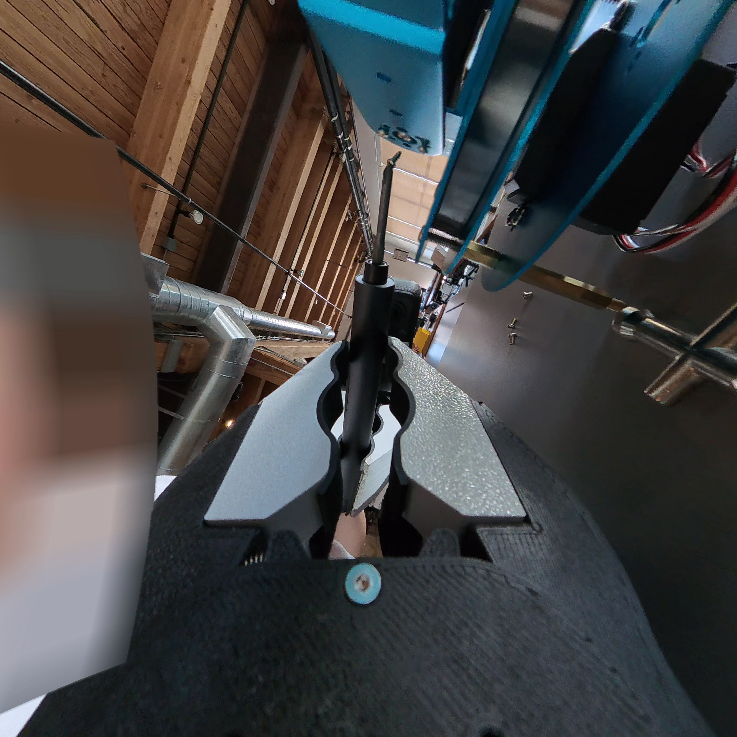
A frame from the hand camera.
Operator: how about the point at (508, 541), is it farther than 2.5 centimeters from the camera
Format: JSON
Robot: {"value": true}
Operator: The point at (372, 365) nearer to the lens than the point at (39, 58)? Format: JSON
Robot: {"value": true}
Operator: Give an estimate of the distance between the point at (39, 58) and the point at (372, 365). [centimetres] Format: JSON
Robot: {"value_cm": 279.2}
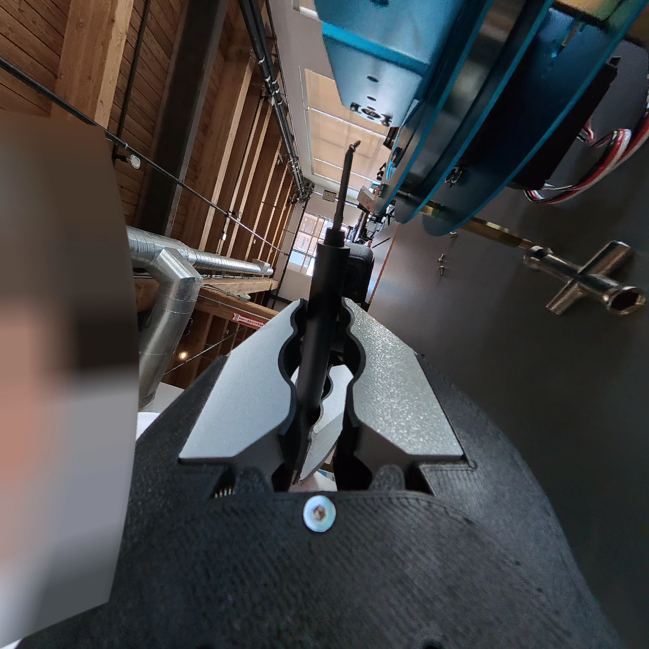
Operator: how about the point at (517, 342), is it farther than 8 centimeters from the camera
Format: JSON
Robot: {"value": true}
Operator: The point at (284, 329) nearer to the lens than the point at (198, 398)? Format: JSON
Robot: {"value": false}
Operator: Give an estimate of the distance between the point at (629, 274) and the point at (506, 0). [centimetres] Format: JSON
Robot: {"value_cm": 8.1}
